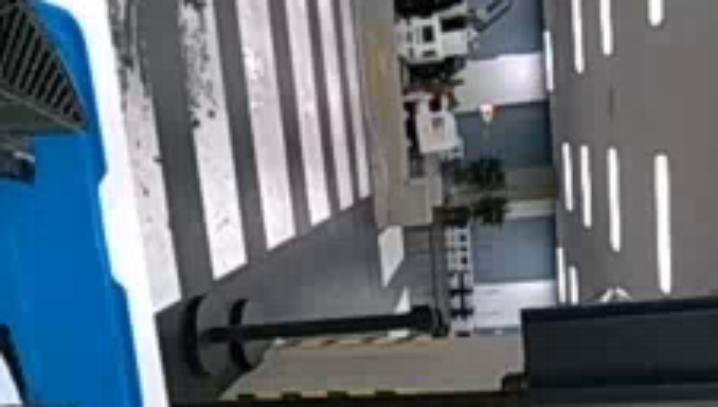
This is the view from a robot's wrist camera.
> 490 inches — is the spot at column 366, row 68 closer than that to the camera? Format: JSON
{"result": true}
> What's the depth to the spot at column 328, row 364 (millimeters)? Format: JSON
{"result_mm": 2995}
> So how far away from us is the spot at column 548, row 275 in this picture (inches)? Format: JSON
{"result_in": 517.2}
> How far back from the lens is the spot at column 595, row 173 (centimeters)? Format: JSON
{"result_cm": 951.8}
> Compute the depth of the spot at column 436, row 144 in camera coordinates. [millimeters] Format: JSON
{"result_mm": 9913}
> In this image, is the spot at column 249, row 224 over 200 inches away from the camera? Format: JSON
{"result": false}
